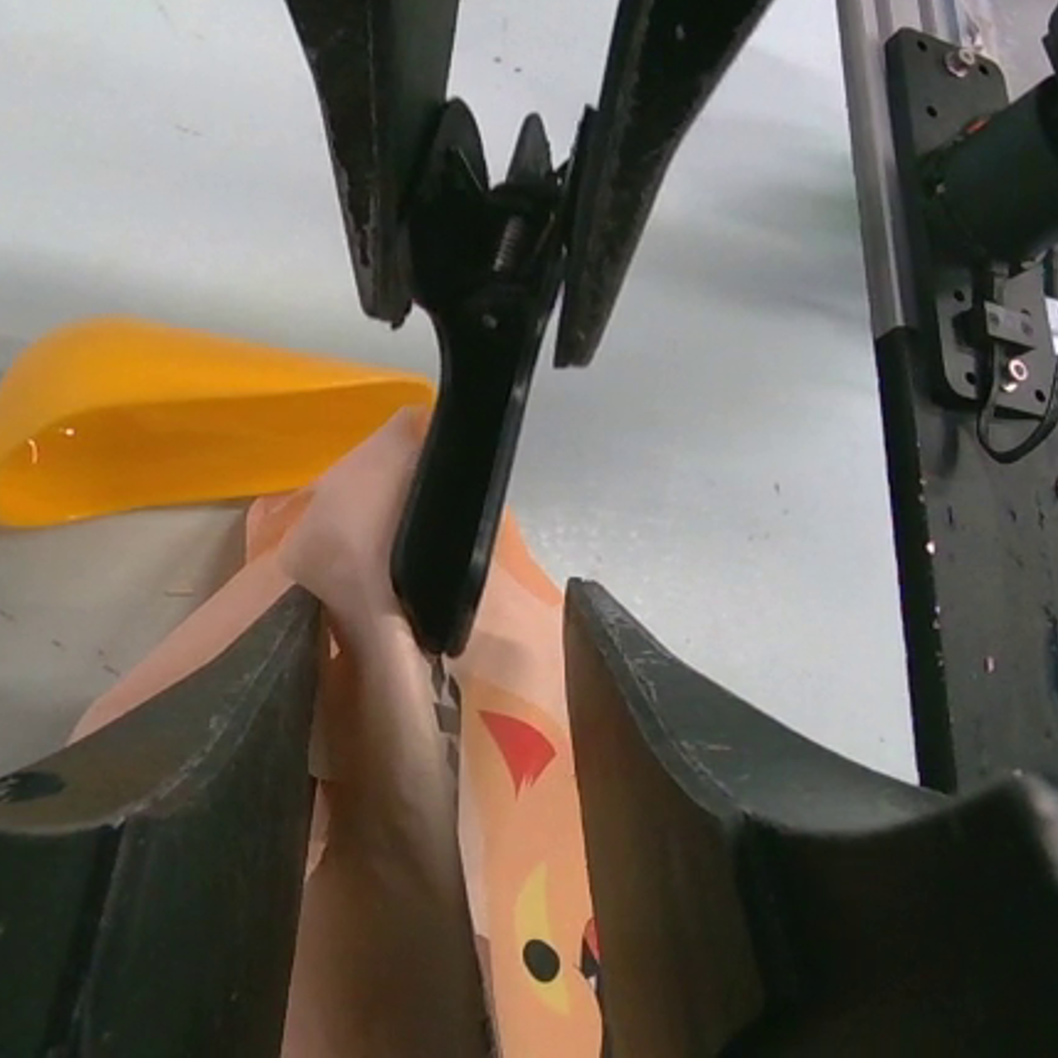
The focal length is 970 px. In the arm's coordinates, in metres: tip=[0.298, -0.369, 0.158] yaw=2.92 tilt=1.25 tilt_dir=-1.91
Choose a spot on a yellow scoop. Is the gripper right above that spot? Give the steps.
Yellow scoop: at (119, 415)
Spot straight below the gripper: (442, 588)
Error right in the picture ≈ -0.051 m
Error up in the picture ≈ 0.060 m
Picture right, in the arm's axes = (cos(yaw), sin(yaw)) = (cos(2.92), sin(2.92)) = (-0.976, 0.220)
Picture up, in the arm's axes = (-sin(yaw), cos(yaw)) = (-0.220, -0.976)
Move = error right × picture right + error up × picture up = -0.051 × (-0.976, 0.220) + 0.060 × (-0.220, -0.976) = (0.037, -0.070) m
New position = tip + move = (0.298, -0.369) + (0.037, -0.070) = (0.335, -0.439) m
Distance to move = √(0.037² + (-0.070)²) = 0.079 m
Lined up (within 0.02 m)? 0.079 ≥ 0.02, so no
